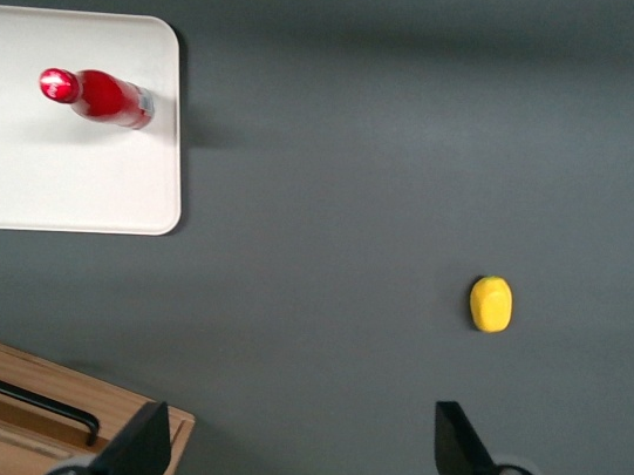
Query: Looking at this photo, what's the depth of the surface at (587, 131)?
Options: 32.4 centimeters | 60.3 centimeters | 17.4 centimeters | 9.3 centimeters
Result: 60.3 centimeters
Query: Looking at this photo, what's the depth of the surface at (503, 110)?
Options: 59.4 centimeters | 108.7 centimeters
Result: 59.4 centimeters
Query: Looking at this photo, what's the depth of the surface at (450, 463)?
Options: 7.2 centimeters | 29.7 centimeters | 18.5 centimeters | 11.5 centimeters
Result: 11.5 centimeters
Query: Looking at this photo, what's the depth of the surface at (302, 275)?
Options: 32.0 centimeters | 62.0 centimeters | 16.5 centimeters
Result: 62.0 centimeters
